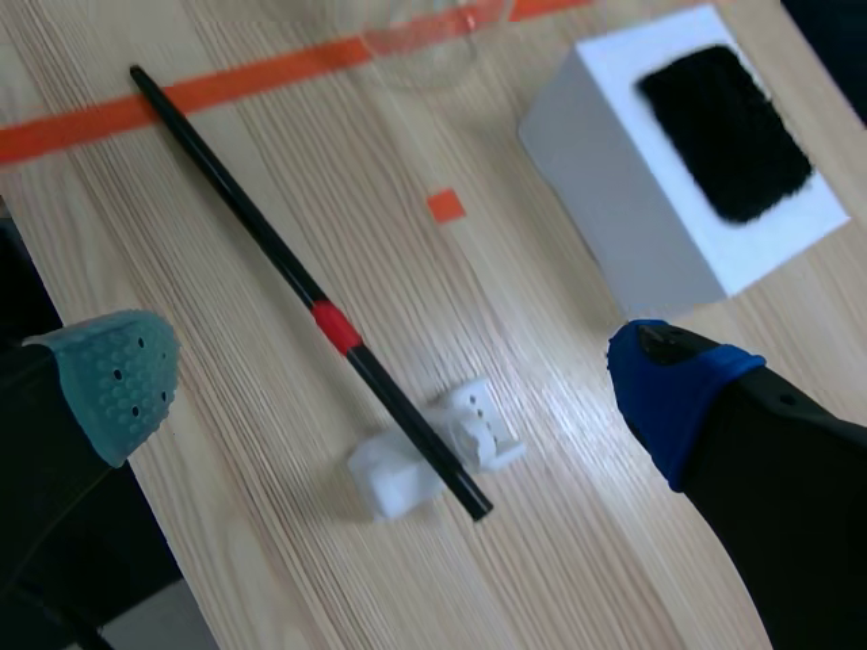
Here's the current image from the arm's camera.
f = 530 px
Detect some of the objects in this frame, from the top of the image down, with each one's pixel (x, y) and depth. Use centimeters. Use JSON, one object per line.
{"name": "clear glass cup", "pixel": [413, 44], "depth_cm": 34.2}
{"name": "white box", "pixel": [659, 245], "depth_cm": 28.8}
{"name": "black stick", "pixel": [332, 322], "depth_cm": 25.3}
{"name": "white plastic holder", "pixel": [390, 474], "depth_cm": 24.4}

